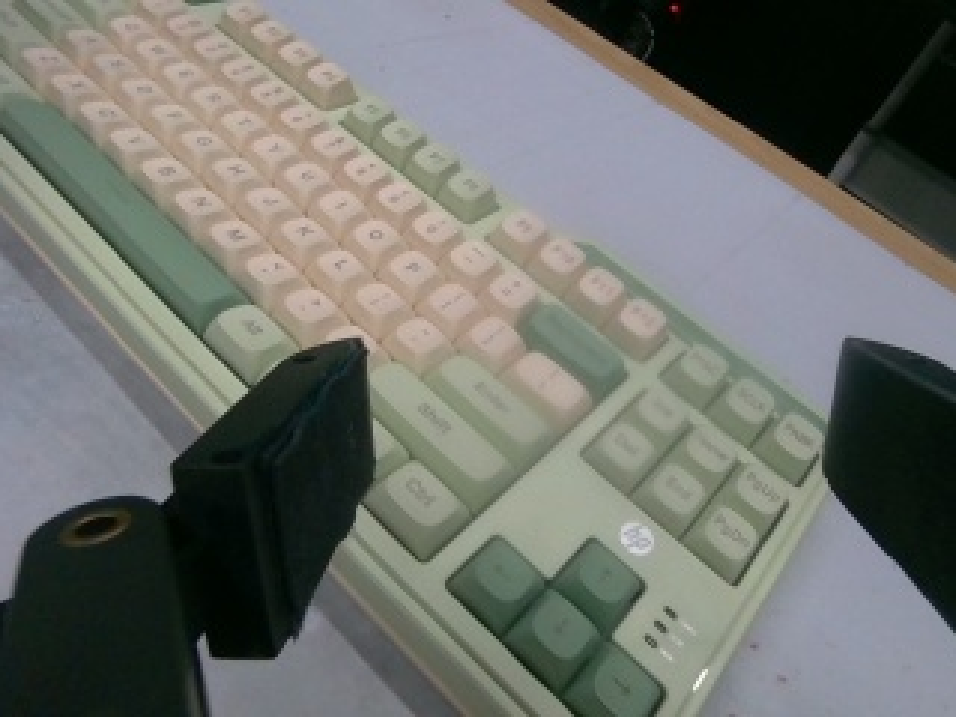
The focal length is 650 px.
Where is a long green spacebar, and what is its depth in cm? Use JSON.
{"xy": [100, 189], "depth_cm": 20.4}
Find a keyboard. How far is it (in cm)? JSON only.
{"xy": [261, 222], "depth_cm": 21.7}
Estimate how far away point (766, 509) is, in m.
0.192
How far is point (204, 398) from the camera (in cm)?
17.8
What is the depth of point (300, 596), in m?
0.074
